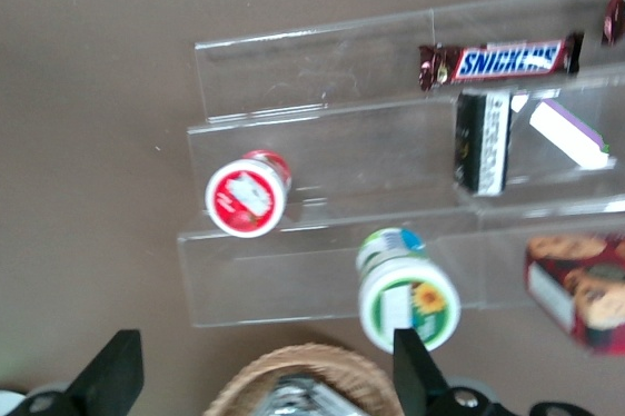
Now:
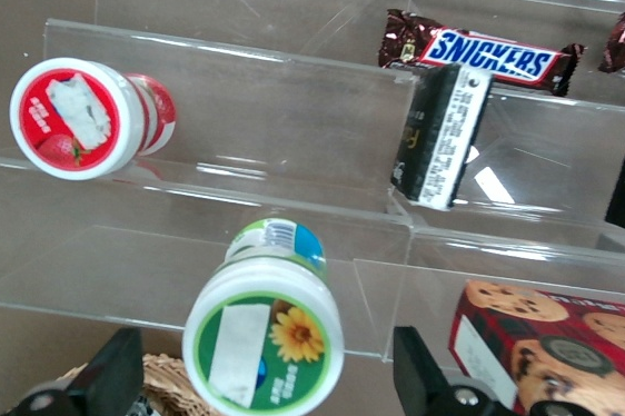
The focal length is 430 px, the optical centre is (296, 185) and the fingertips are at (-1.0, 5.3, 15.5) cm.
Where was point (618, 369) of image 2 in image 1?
out of view
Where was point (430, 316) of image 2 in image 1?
[508, 270]
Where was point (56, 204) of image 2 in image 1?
[239, 253]
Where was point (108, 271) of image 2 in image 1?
[280, 289]
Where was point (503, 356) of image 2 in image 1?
[560, 285]
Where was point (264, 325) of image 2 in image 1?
[406, 297]
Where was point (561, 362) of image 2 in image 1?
[597, 280]
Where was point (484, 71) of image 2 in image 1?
[504, 89]
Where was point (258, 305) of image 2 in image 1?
[400, 287]
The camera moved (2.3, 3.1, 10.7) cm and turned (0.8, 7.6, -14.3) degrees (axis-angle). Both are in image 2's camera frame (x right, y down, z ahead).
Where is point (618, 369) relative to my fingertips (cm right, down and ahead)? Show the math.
In image 1: out of view, so can't triangulate
Depth ≈ 15.5 cm
Right of the camera ≈ 11.8 cm
Down from the camera ≈ 6.7 cm
From the fingertips = (right, down, depth) - fingertips = (11.8, 6.7, 15.5) - (-1.0, 5.3, 15.5) = (12.8, 1.4, 0.0) cm
Would closing now pinch that exact spot? no
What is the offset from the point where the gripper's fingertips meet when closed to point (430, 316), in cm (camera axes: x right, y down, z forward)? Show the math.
In image 1: (508, 270)
Lens distortion: small, but the shift is too small to rely on once the turn is undone
Depth ≈ 23.2 cm
Right of the camera = (x - centre x) * depth / focal length = (430 - 296) * 23.2 / 430 = 7.2 cm
Down from the camera = (y - centre y) * depth / focal length = (316 - 185) * 23.2 / 430 = 7.1 cm
From the fingertips = (right, down, depth) - fingertips = (7.2, 7.1, 23.2) - (-1.0, 5.3, 15.5) = (8.2, 1.8, 7.7) cm
Would closing now pinch that exact spot? no
